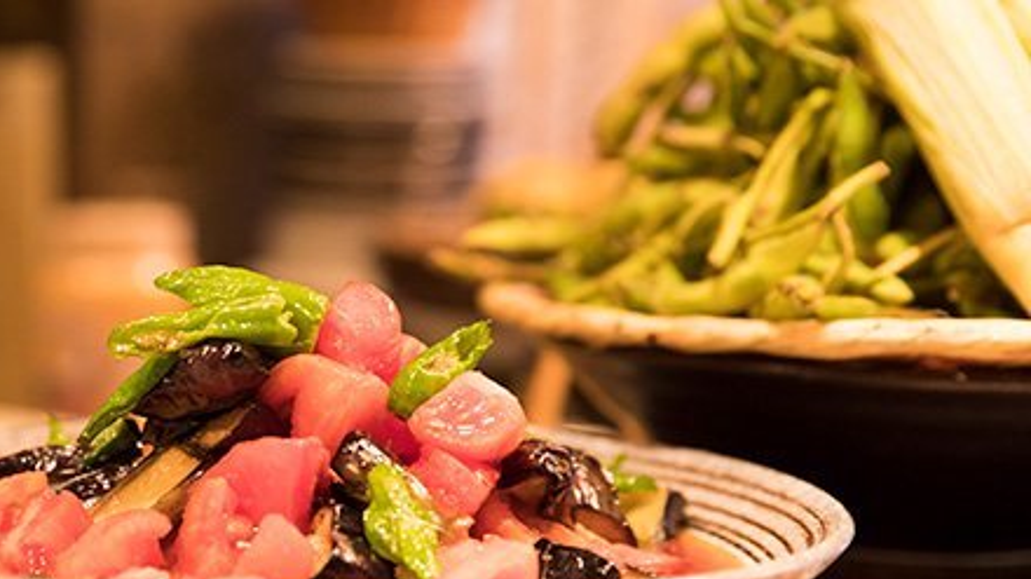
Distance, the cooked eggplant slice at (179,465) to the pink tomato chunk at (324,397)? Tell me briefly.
Just about 4.4 centimeters.
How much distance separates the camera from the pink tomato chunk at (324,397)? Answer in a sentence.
It's about 60.9 centimeters away.
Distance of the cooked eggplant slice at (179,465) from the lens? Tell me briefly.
62.3 centimeters or so.
